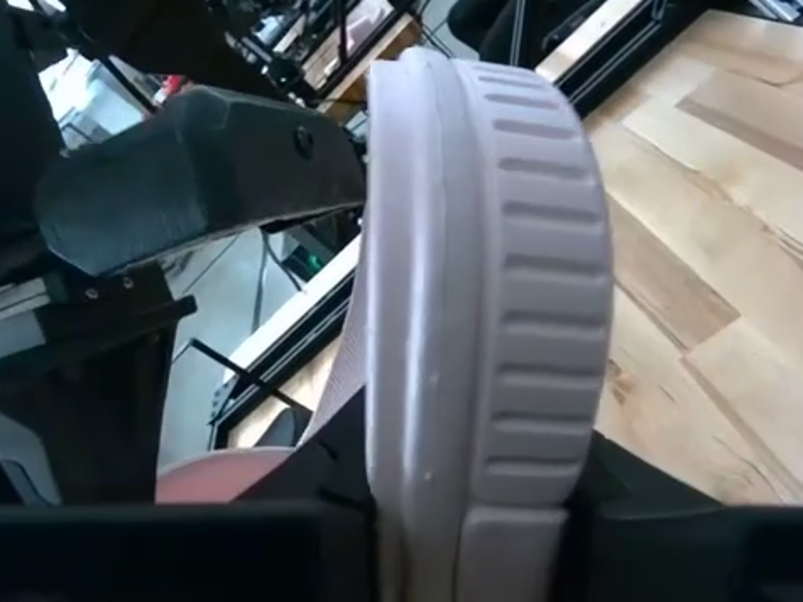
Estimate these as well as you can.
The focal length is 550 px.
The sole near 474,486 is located 47 mm from the end effector's fingertips.
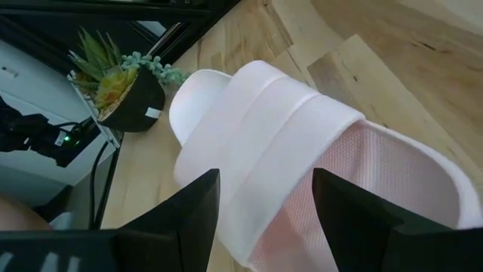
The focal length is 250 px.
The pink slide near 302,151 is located 18 mm from the end effector's fingertips.
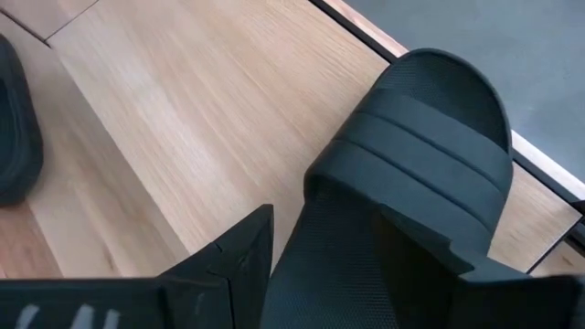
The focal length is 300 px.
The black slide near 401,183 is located 59 mm from the end effector's fingertips.
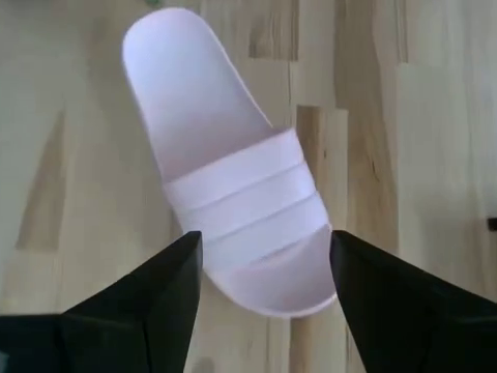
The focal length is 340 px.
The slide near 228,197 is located 108 mm from the end effector's fingertips.
